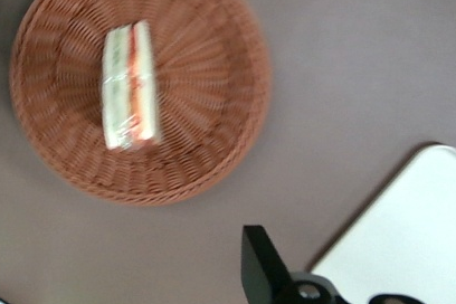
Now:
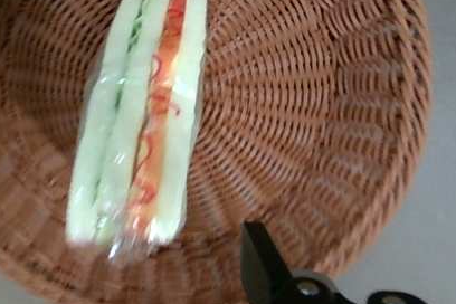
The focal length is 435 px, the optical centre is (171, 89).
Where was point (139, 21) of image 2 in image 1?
[116, 50]
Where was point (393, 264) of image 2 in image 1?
[293, 139]
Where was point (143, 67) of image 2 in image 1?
[123, 70]
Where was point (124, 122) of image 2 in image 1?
[120, 96]
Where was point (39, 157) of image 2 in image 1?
[87, 131]
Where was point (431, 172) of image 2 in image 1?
[296, 83]
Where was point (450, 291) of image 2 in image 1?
[328, 145]
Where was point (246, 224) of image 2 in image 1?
on the gripper
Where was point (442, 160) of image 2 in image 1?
[299, 75]
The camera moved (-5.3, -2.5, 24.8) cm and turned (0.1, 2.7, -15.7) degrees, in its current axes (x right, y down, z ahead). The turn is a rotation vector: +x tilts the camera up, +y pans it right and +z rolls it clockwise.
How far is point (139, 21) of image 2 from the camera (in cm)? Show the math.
Match in image 1: (116, 50)
Lens distortion: small
Corrected for the turn = (116, 50) rotated by (-0.1, -2.7, 15.7) degrees = (108, 34)
Disparity in x = 108 - 139 = -31 px
Pixels from centre = 108 - 171 = -63 px
Depth = (focal length * move right - pixels from centre * move ahead) / disparity = (435 * (-5.3) - (-63) * 24.8) / (-31) = (-2305.5 - (-1562.4)) / (-31) = -743.1 / (-31) = 24.0 cm
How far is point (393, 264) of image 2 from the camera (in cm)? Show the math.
Match in image 1: (293, 139)
Lens distortion: small
Corrected for the turn = (293, 139) rotated by (-0.1, -2.7, 15.7) degrees = (254, 167)
Disparity in x = 254 - 393 = -139 px
Pixels from centre = 254 - 171 = 83 px
Depth = (focal length * move right - pixels from centre * move ahead) / disparity = (435 * (-5.3) - 83 * 24.8) / (-139) = (-2305.5 - 2058.4) / (-139) = -4363.9 / (-139) = 31.4 cm
